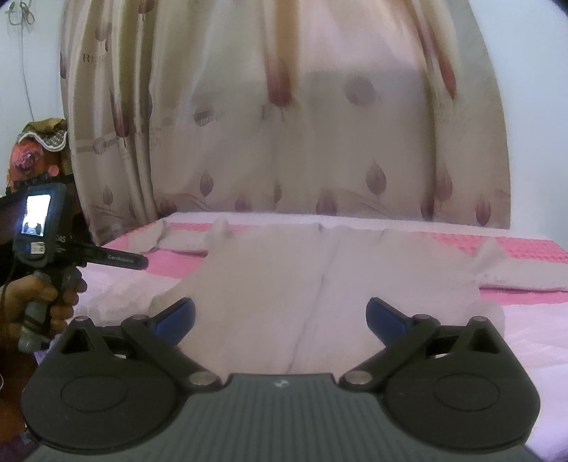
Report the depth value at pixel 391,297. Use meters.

0.306 m

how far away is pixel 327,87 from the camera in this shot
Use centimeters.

58.3 cm

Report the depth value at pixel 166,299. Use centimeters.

34.4 cm

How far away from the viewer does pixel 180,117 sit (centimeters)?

71.9 cm

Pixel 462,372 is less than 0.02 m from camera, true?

no

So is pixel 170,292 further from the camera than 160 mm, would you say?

yes

